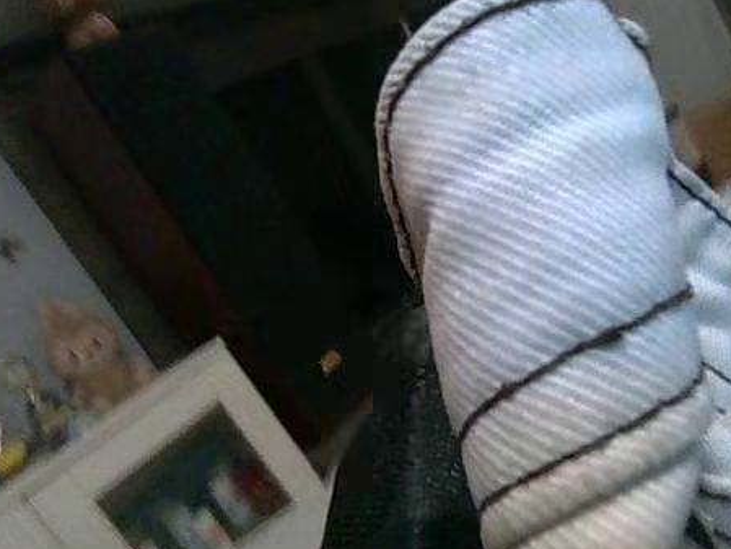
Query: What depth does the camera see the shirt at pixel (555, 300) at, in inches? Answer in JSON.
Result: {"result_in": 2.2}
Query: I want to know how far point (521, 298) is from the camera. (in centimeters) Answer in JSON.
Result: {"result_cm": 5.6}
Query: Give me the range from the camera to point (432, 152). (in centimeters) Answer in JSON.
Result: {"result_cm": 6.0}
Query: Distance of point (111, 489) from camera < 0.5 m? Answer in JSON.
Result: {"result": false}
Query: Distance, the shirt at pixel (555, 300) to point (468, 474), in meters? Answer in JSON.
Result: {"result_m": 0.019}
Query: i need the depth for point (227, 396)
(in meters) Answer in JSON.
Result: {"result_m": 1.083}
